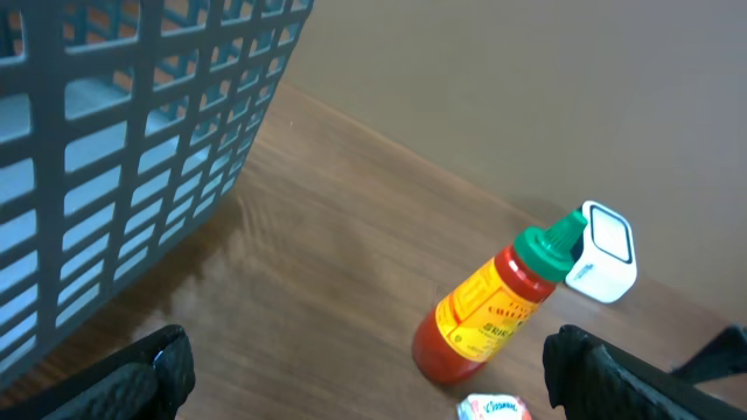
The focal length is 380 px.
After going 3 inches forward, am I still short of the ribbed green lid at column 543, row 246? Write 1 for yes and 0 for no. 1
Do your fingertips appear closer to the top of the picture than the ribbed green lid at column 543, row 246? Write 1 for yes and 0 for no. 0.
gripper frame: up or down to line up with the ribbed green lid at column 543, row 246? Shift down.
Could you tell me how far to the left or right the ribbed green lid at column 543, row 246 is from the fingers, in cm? Should be 11.3 centimeters right.
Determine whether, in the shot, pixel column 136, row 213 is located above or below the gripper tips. Pixel column 136, row 213 appears above the gripper tips in the shot.
